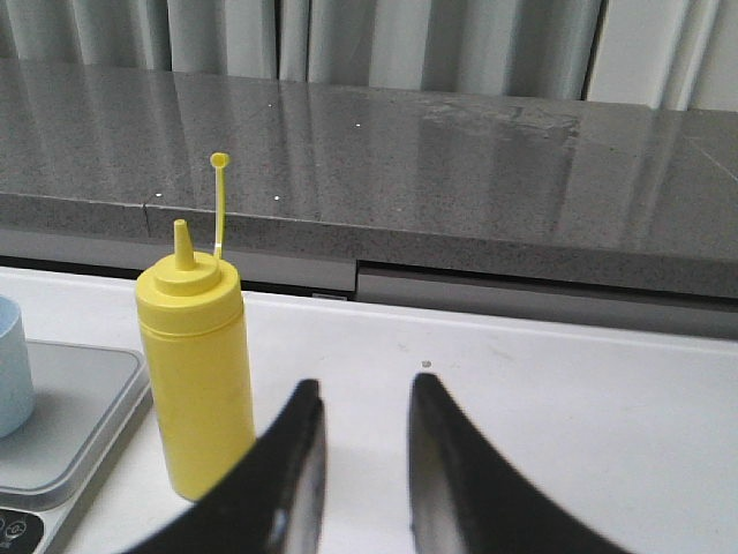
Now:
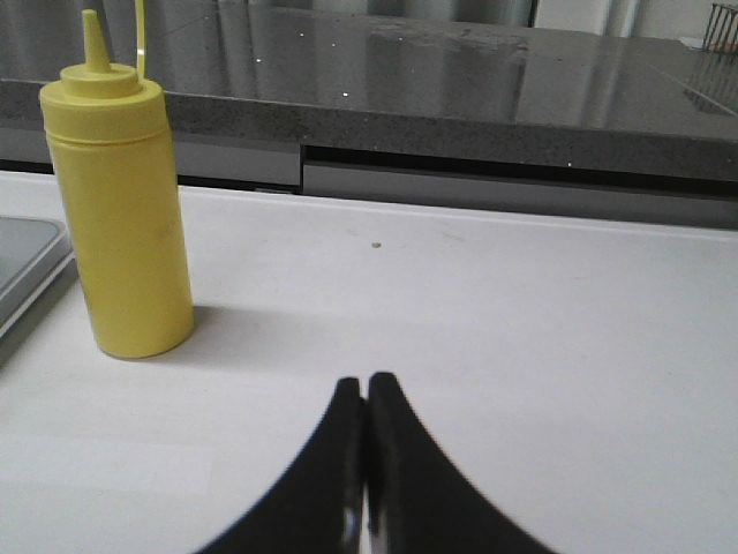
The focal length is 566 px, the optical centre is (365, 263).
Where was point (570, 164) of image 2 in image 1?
[620, 283]
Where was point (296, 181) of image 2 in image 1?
[351, 287]
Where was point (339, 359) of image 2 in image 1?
[393, 505]
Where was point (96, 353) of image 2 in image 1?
[169, 493]
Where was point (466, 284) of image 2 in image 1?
[514, 414]
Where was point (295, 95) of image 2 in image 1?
[352, 212]
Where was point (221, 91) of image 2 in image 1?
[285, 211]
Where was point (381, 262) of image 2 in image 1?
hidden
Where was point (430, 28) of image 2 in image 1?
[482, 108]
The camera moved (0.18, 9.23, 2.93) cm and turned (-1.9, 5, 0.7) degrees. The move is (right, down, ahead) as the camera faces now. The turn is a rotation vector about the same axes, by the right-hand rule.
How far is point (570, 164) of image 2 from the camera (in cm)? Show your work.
Match in image 1: (620, 283)
Lens distortion: small
Without the rotation = (620, 283) rotated by (1.9, -5, -0.7) degrees = (563, 261)
Parallax in y = 261 − 164 = 97 px
Pixels from centre = 261 − 263 = -2 px
Depth = (focal length × move down − pixels from centre × move ahead) / parallax = (566 × 9.23 − (-2) × 2.93) / 97 = (5224.18 − (-5.86)) / 97 = 5230.04 / 97 = 53.9 cm
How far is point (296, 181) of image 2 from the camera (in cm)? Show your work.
Match in image 1: (351, 287)
Lens distortion: small
Without the rotation = (351, 287) rotated by (1.9, -5, -0.7) degrees = (302, 269)
Parallax in y = 269 − 181 = 88 px
Pixels from centre = 269 − 263 = 6 px
Depth = (focal length × move down − pixels from centre × move ahead) / parallax = (566 × 9.23 − 6 × 2.93) / 88 = (5224.18 − 17.58) / 88 = 5206.6 / 88 = 59.2 cm
